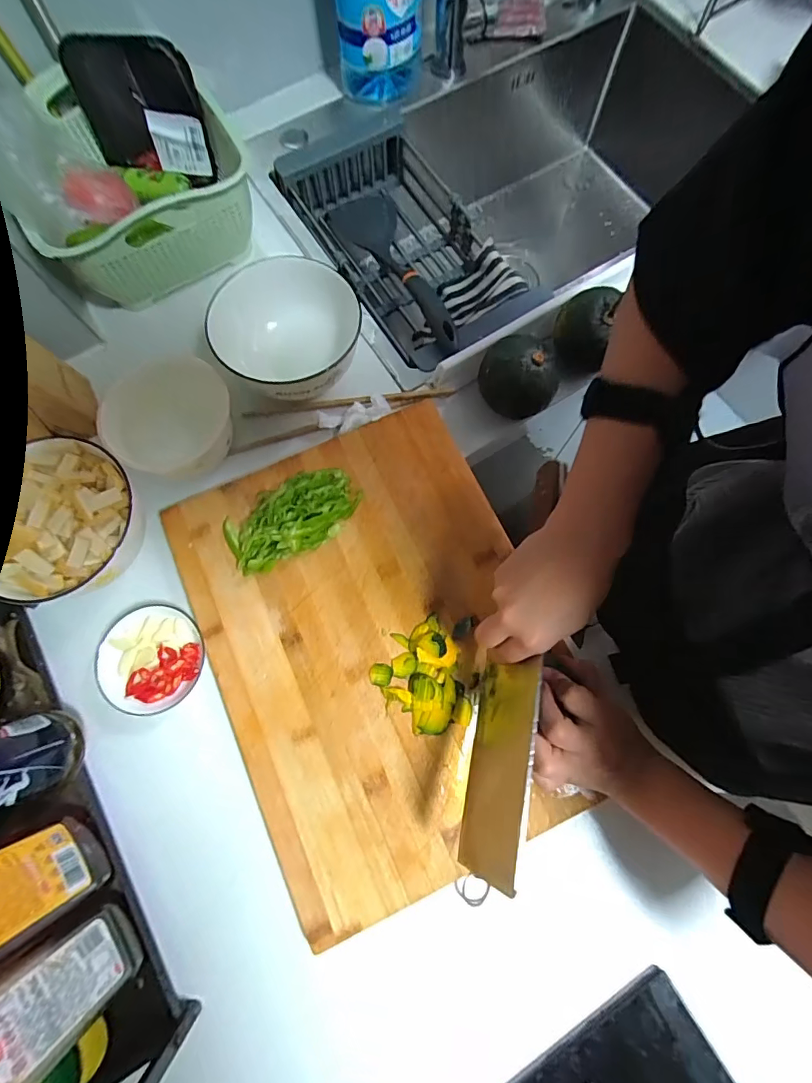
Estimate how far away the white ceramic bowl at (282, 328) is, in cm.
49.5
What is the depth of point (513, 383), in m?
0.459
